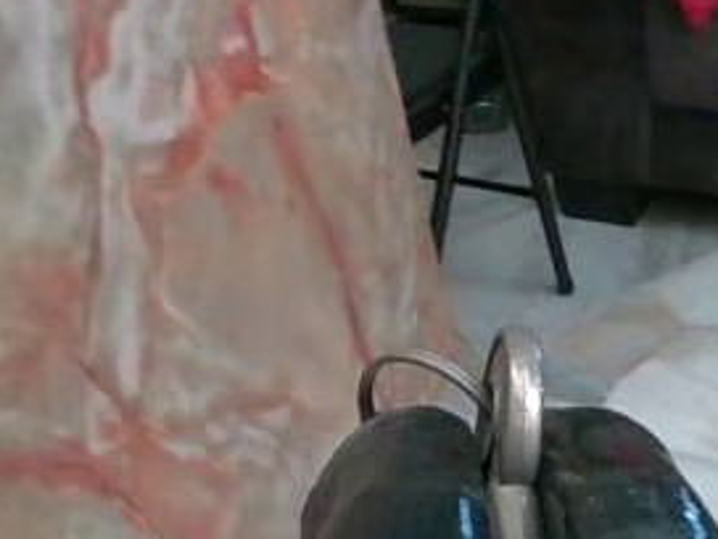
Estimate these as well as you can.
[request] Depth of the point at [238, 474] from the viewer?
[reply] 730 mm
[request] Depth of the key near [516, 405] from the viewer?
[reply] 85 mm
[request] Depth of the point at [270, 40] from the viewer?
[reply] 735 mm
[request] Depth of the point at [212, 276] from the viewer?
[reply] 693 mm
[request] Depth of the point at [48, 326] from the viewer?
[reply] 575 mm
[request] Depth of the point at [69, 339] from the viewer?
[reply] 589 mm
